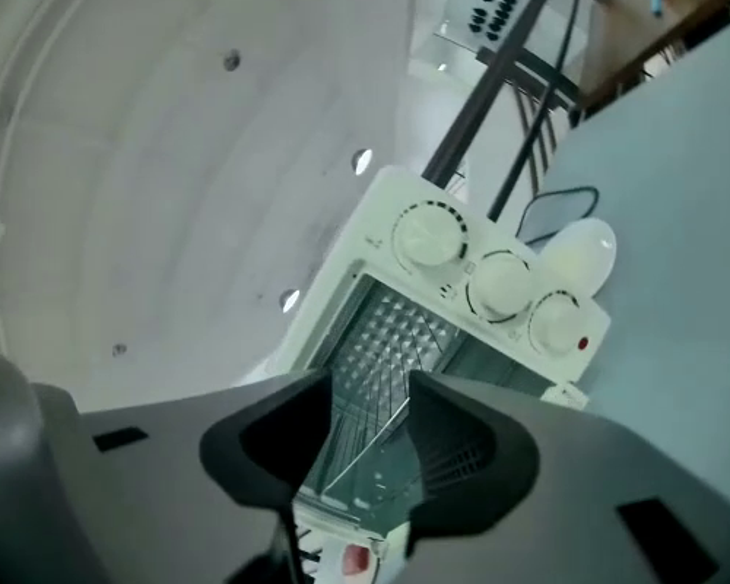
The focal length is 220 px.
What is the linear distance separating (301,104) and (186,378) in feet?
13.961

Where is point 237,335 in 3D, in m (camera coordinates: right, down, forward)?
(-2.451, 0.867, 3.921)

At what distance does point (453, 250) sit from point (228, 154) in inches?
127.63

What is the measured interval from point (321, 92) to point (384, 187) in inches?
152.87

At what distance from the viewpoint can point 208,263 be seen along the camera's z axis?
295.9 centimetres

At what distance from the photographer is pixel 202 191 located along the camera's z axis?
224.2 centimetres

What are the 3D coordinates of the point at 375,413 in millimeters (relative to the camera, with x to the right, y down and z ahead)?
(22, 259, 441)

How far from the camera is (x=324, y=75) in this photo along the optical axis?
2337 millimetres

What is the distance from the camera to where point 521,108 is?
4.915ft

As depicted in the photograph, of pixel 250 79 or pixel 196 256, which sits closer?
pixel 250 79

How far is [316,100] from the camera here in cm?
259.9

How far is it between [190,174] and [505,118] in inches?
139.09

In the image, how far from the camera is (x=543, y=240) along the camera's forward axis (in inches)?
12.42

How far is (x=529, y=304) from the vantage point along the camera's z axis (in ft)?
0.462

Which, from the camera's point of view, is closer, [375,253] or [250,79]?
[375,253]

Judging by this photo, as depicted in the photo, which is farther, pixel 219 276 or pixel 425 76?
pixel 219 276

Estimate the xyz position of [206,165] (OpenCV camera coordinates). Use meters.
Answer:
(-1.932, -1.469, 2.062)

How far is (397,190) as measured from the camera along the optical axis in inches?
5.40

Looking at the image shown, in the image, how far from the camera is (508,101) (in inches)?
61.24

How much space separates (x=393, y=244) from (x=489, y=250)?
0.068m

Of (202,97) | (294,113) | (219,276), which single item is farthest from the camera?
(219,276)

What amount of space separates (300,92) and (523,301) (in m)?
3.715

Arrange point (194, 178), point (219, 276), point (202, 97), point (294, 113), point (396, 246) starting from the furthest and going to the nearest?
1. point (219, 276)
2. point (294, 113)
3. point (194, 178)
4. point (202, 97)
5. point (396, 246)
